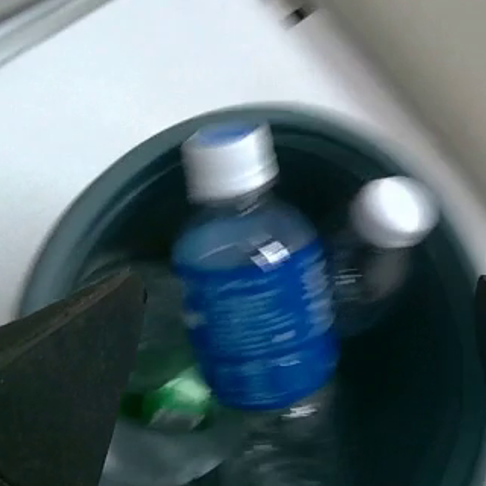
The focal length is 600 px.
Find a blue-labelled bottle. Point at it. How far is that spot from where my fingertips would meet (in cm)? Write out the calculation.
Where the fingertips would meet: at (305, 287), depth ≈ 14.9 cm
Blue-labelled bottle: at (249, 258), depth ≈ 24.7 cm
Ahead = object depth - fingertip depth = 24.7 - 14.9 = 9.8 cm
Right of the fingertips ≈ -2.7 cm
Down from the fingertips ≈ -0.1 cm
Distance = sqrt(ahead^2 + right^2 + down^2) = sqrt(9.8^2 + (-2.7)^2 + (-0.1)^2) = 10.2 cm
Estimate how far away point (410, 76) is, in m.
0.64
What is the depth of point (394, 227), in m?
0.28
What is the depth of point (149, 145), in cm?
26.0
